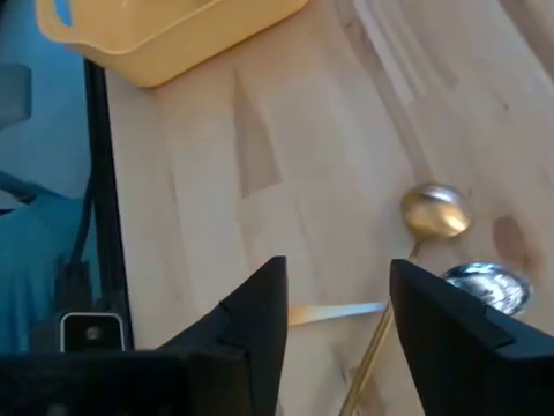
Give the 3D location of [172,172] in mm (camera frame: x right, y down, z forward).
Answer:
(-80, -27, 300)

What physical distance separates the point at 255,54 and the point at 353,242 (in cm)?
17.5

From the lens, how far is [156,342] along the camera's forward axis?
10.28 inches

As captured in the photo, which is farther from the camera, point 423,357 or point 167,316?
point 167,316

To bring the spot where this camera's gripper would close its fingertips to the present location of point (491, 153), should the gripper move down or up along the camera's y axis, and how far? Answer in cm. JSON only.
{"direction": "up", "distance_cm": 5.2}

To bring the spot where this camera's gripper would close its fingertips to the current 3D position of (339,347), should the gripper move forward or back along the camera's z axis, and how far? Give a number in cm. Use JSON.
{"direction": "forward", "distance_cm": 10.8}

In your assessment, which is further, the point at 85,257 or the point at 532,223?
the point at 85,257

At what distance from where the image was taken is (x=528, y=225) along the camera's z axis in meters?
0.196

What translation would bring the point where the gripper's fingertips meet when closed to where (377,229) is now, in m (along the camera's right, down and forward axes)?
(0.042, -0.005, 0.120)

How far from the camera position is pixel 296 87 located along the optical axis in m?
0.281

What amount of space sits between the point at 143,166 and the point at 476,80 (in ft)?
0.836

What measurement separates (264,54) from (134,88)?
0.126 metres

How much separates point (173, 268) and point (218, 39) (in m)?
0.178

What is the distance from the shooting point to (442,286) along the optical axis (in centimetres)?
8.1

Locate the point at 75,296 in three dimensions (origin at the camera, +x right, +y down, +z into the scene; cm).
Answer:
(-13.0, 5.7, 25.5)

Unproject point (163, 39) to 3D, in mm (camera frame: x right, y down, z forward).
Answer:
(-82, -123, 282)

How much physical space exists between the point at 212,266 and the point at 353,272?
98mm

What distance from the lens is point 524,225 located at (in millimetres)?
197

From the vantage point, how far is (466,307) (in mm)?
70

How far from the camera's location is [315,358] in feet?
0.718

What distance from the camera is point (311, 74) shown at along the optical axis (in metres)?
0.279

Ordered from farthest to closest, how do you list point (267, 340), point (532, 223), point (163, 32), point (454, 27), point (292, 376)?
point (163, 32), point (454, 27), point (292, 376), point (532, 223), point (267, 340)

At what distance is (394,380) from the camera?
0.200 meters

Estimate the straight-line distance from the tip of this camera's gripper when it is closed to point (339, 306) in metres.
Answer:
0.122

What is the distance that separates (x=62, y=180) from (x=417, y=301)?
34.1 cm

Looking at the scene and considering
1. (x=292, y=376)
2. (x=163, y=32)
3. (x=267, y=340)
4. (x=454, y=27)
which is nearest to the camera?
(x=267, y=340)
